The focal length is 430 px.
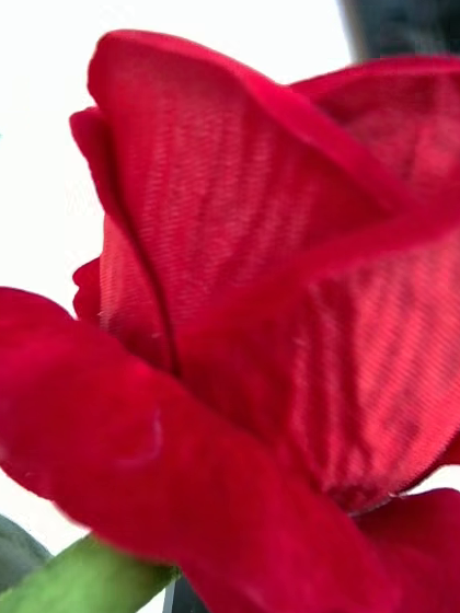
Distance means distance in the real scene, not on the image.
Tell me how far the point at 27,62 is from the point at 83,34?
4.7 cm

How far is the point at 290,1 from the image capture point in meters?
0.370

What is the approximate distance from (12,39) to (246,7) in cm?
18.5

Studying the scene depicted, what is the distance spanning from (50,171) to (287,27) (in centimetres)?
23.2

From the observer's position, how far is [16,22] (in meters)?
0.307

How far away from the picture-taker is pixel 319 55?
377mm

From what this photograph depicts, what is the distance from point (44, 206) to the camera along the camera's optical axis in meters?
0.309

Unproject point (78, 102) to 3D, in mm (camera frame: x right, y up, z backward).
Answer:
(-112, 151, -319)

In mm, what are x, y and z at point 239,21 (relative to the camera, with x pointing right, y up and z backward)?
(7, 233, -356)

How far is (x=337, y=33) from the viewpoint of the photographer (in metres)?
0.382

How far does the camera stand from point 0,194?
0.301m

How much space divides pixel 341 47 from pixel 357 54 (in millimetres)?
17

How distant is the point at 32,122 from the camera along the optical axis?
1.011 feet

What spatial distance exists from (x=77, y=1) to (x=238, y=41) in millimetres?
125

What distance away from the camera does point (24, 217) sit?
30.5 cm

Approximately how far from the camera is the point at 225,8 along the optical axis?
0.353m

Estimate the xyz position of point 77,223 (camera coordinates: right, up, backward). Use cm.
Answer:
(-11.2, 6.1, -31.5)
